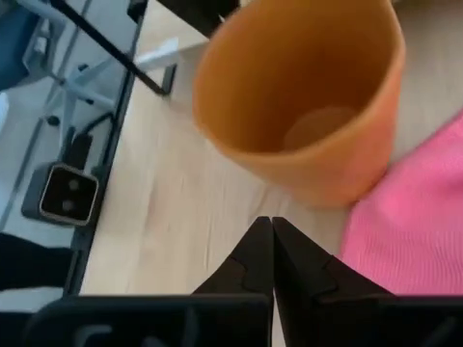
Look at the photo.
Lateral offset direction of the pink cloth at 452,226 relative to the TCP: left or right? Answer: My answer: right.
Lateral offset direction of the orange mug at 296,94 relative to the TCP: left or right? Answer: My answer: right.
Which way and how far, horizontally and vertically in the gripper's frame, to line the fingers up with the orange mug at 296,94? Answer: Move 21mm right and 35mm up.
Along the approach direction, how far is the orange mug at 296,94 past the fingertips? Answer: That'd be 103mm.
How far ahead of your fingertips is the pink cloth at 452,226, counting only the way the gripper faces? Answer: 29mm.
